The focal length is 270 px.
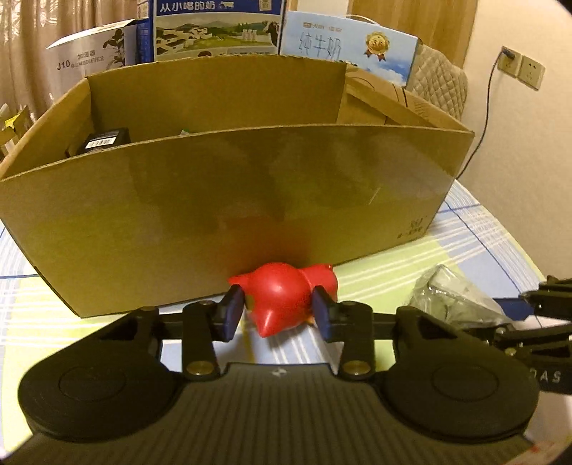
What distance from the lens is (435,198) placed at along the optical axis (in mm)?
217

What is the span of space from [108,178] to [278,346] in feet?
0.48

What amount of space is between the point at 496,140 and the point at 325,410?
970 millimetres

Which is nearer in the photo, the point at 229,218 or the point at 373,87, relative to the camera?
the point at 229,218

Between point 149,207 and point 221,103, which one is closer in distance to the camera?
point 149,207

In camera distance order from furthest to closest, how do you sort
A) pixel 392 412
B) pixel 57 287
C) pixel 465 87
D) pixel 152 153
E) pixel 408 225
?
pixel 465 87 > pixel 408 225 > pixel 57 287 > pixel 152 153 > pixel 392 412

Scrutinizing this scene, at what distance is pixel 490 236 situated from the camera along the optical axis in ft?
0.93

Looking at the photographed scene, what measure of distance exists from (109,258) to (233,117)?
24.5cm

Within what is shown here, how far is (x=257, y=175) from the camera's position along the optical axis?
127 mm

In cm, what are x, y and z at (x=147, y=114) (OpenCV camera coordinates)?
(-15.6, -13.3, 26.3)

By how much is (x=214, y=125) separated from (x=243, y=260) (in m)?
0.21

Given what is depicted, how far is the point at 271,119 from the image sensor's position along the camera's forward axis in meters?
0.33

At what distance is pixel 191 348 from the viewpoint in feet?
0.23

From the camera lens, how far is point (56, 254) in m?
0.11

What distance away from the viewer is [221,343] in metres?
0.17

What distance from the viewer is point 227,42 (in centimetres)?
32.5

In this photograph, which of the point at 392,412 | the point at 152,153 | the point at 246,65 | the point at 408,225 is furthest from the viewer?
the point at 246,65

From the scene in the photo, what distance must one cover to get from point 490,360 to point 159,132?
349 millimetres

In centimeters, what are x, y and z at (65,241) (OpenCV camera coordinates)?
(-11.4, 0.6, 10.7)

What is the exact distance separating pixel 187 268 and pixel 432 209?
0.22 metres

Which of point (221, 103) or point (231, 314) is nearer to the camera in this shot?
point (231, 314)

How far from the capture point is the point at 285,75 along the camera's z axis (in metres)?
0.29

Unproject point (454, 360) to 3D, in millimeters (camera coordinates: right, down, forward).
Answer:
(47, 35, 55)
